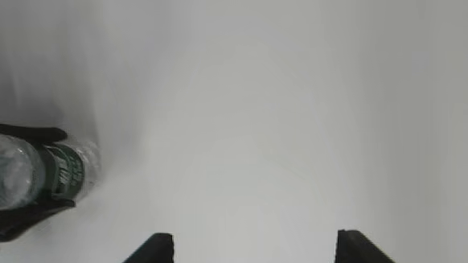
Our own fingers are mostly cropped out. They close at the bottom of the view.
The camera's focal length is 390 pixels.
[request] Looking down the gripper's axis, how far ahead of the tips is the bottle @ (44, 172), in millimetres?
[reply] 186 mm
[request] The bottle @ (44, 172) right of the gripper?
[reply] No
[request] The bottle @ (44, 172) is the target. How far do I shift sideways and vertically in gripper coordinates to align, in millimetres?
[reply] Left 159 mm, down 49 mm
